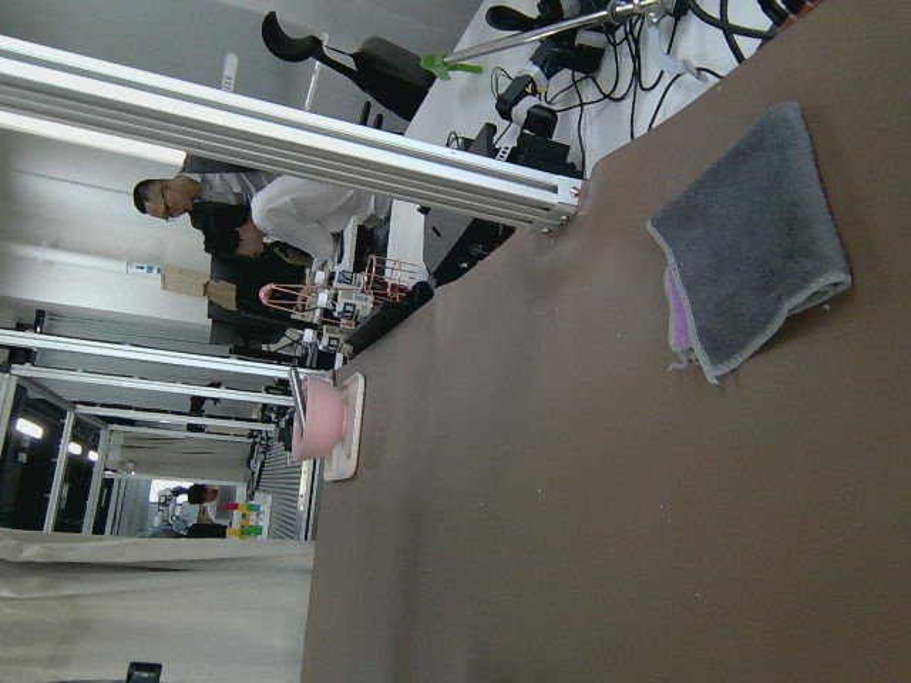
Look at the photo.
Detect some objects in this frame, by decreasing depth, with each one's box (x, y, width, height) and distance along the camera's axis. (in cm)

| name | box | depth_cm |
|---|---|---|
| white curtain | [0, 528, 313, 155] | 190.2 |
| copper wire basket | [363, 255, 57, 48] | 150.0 |
| white tray | [323, 373, 43, 108] | 144.5 |
| pink pot | [292, 376, 54, 85] | 141.7 |
| gray cloth | [648, 102, 203, 281] | 38.0 |

